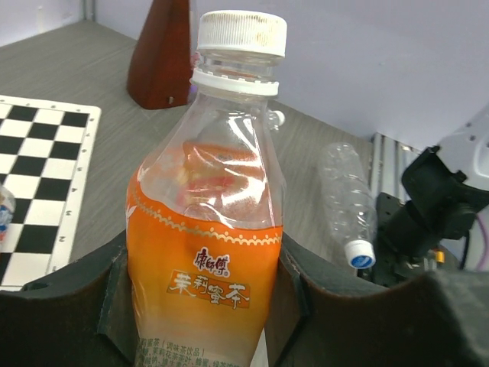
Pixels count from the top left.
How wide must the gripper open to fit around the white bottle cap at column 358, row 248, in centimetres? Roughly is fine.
3 centimetres.
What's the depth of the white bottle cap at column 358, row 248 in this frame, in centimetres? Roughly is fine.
39 centimetres.
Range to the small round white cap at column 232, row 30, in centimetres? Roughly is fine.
10 centimetres.
